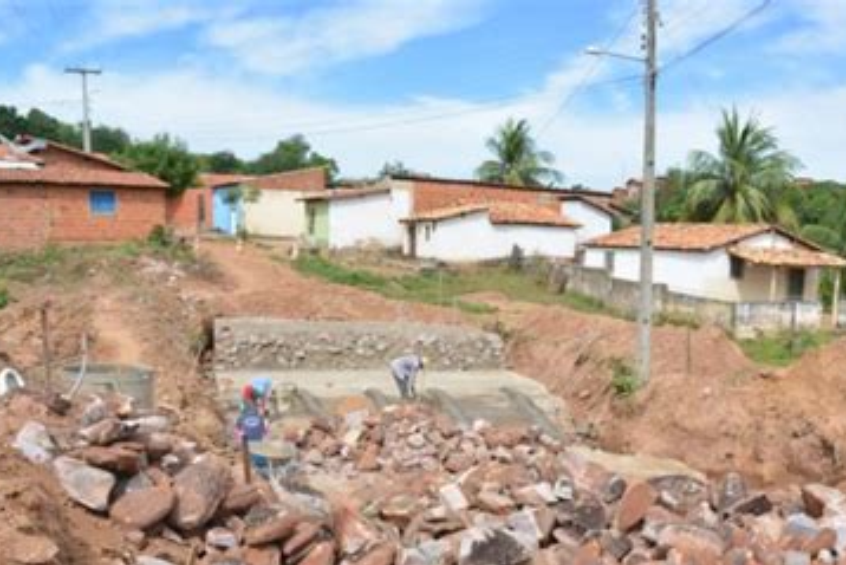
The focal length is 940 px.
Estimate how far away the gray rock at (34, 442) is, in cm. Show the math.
Edges: (20, 427), (51, 459)
Physical size ~ 29.0 cm
Size in the image = sqrt((51 - 20)**2 + (459 - 427)**2) = 45 px
Distance from the camera = focal length * physical size / size in the image = 940 * 29.0 / 45 = 605.8 cm
